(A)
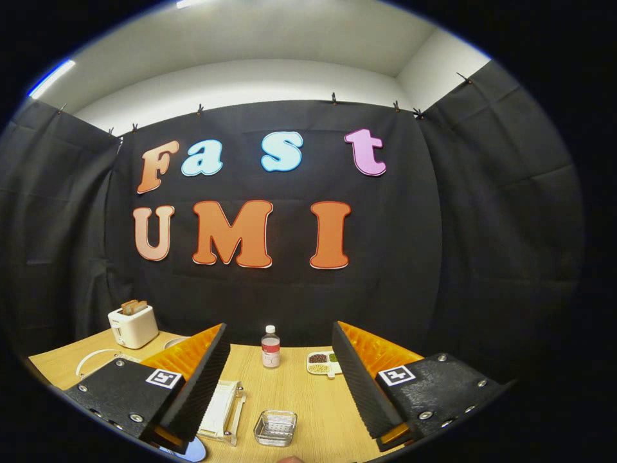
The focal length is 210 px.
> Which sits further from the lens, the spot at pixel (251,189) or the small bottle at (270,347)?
The spot at pixel (251,189)
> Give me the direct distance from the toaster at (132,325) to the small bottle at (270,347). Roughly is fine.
20 in
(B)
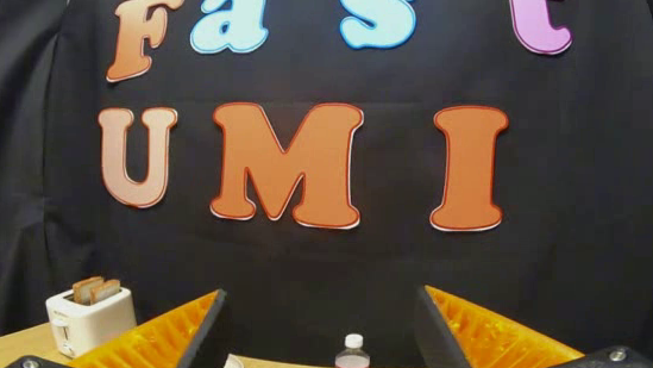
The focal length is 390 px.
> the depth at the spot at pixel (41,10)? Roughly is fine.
38 in
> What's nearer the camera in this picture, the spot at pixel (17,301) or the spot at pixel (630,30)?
The spot at pixel (630,30)
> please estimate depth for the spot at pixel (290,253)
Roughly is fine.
33 in
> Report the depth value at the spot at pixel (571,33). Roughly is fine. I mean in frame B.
27 in
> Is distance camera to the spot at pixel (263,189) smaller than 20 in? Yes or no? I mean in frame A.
No
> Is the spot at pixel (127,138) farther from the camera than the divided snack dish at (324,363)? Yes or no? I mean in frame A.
Yes
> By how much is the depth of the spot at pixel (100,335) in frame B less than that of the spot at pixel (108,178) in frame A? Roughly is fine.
7 in
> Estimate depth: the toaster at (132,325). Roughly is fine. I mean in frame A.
18 in
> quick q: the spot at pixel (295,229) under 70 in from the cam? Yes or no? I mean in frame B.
Yes
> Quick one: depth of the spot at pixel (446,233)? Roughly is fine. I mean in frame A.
31 in
